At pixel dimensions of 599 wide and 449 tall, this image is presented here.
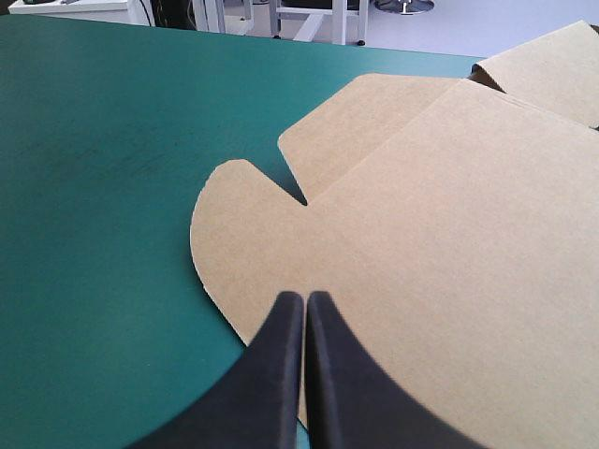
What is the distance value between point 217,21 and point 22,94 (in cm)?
104.7

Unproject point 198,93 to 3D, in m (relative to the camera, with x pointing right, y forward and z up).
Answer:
(-0.126, 0.588, 0.139)

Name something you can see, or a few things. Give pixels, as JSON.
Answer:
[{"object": "lid", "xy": [420, 225]}]

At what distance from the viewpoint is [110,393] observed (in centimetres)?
27.8

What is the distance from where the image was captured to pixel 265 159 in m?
0.47

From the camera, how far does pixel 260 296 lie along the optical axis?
1.076 ft

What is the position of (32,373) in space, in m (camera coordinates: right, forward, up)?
(-0.165, 0.289, -0.106)

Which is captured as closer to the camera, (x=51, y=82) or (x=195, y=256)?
(x=195, y=256)

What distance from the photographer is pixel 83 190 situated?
432 millimetres

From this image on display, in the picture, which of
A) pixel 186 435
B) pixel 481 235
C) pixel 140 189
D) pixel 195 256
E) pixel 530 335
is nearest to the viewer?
pixel 186 435

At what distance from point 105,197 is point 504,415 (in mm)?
355

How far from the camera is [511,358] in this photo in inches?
10.36

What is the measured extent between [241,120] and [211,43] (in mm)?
248

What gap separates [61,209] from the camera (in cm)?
41.2

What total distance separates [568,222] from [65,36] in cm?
75.0

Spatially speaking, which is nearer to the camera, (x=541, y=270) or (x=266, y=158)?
(x=541, y=270)

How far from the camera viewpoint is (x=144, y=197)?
42.3 centimetres

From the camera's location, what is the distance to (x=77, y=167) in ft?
1.51
